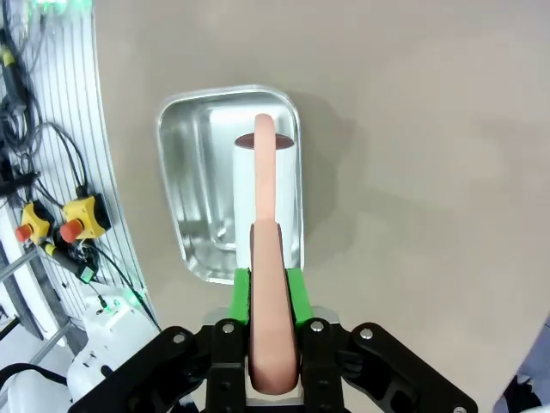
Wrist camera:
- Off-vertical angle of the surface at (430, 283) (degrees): 90
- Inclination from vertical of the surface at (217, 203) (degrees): 81
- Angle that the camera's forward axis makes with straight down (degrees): 27
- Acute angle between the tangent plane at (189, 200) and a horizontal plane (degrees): 85
